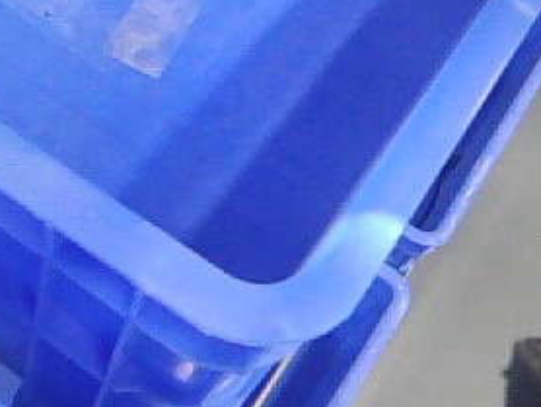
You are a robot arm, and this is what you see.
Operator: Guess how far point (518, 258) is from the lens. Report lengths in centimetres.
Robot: approx. 155.4 cm
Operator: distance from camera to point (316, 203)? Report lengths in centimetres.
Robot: approx. 45.6 cm
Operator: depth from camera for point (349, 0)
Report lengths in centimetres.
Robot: approx. 53.0 cm
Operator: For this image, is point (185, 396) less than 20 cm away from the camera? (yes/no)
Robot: no
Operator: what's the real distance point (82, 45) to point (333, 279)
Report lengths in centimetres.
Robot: approx. 27.1 cm
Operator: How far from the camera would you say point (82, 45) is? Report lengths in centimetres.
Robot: approx. 46.4 cm
